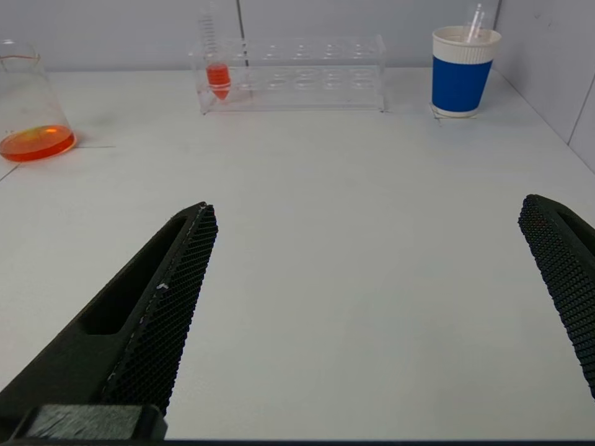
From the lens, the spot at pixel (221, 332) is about 10.3 inches away.
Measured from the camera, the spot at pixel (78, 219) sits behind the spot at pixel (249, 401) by 5.8 inches.
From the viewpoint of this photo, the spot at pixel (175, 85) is 24.6 inches away.
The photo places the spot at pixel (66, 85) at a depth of 25.7 inches.
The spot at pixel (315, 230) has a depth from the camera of 13.2 inches.
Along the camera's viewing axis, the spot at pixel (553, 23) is 17.5 inches out.
